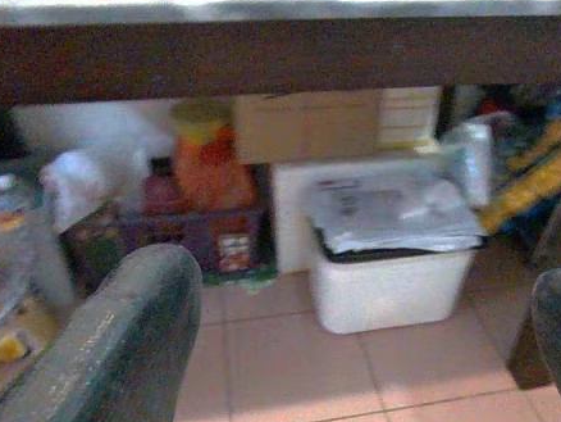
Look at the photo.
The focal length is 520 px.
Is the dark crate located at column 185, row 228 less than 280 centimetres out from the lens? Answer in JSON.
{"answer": true}
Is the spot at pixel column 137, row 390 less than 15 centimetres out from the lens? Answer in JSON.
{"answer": true}
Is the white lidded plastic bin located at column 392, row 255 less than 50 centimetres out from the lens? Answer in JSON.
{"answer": false}
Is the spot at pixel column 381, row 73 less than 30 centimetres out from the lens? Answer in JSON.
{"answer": false}
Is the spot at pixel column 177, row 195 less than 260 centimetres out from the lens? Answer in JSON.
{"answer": true}
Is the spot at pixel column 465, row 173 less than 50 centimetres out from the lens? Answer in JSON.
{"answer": false}
